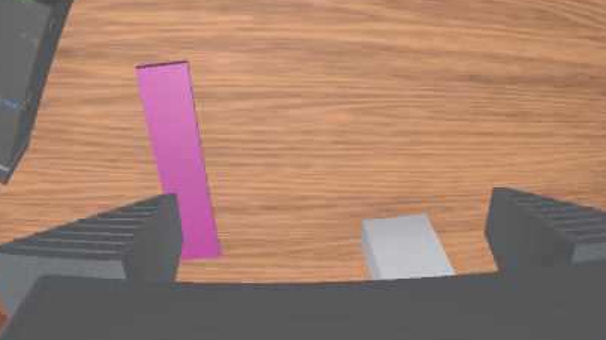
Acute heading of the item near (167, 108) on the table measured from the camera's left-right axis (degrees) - 88°
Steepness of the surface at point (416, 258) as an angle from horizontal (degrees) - 90°
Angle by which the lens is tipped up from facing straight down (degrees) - 37°
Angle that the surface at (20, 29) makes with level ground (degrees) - 0°
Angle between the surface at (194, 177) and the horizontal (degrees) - 0°
